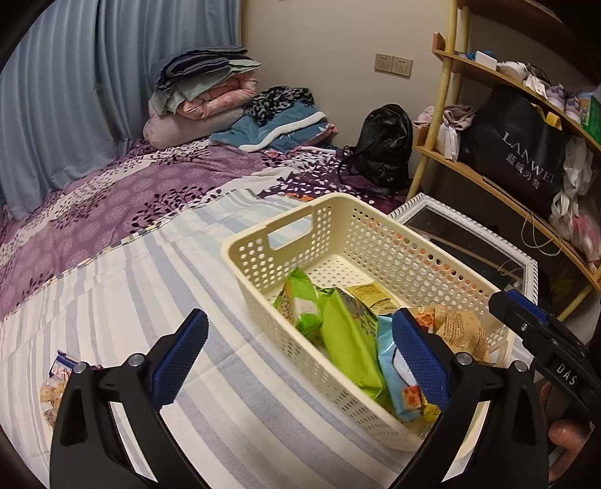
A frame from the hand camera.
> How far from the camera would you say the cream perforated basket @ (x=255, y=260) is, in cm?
26.2 centimetres.
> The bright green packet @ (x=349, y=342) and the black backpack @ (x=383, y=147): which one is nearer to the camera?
The bright green packet.
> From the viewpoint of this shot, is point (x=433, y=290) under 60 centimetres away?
Yes.
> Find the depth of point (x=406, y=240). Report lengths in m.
0.264 metres.
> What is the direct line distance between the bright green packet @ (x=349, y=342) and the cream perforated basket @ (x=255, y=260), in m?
0.140 metres.
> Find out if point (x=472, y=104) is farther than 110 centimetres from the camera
No.
